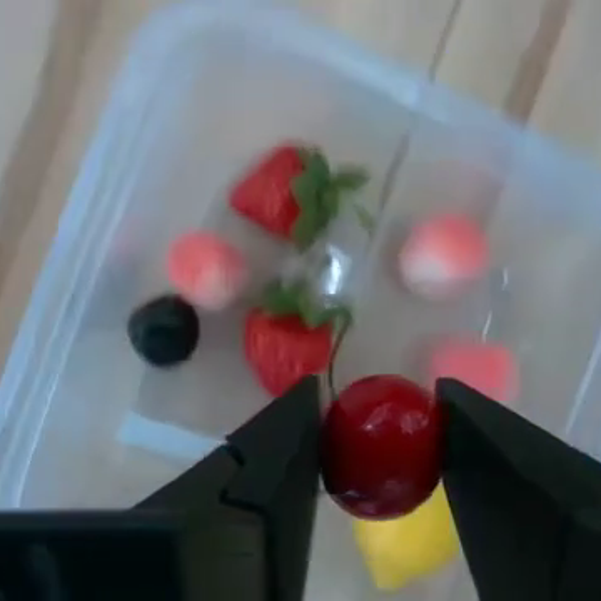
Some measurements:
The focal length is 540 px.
1. Suppose the glossy red cherry located at x=383, y=431 and the dark round berry located at x=164, y=323 switched positions. On which side of the glossy red cherry located at x=383, y=431 would the dark round berry located at x=164, y=323 then be, right or left?
Right.
2. Ignoring the half of the frame that the dark round berry located at x=164, y=323 is in, which half remains to look at, left or right?
Right.
3. Suppose someone insists the glossy red cherry located at x=383, y=431 is not farther from the camera than the red strawberry located at x=286, y=348. Are they right or wrong?
Right.
4. Does `assert z(the glossy red cherry located at x=383, y=431) <= z(the dark round berry located at x=164, y=323)` pass, with z the distance along the camera's optical axis?
Yes.
5. If the glossy red cherry located at x=383, y=431 were shoved straight away from the red strawberry located at x=286, y=348, which way would it slide in the camera's view, right or left?
Right.
6. Reading the image from its top edge downward, does the tupperware located at x=242, y=77 come after the red strawberry located at x=286, y=348?
No.
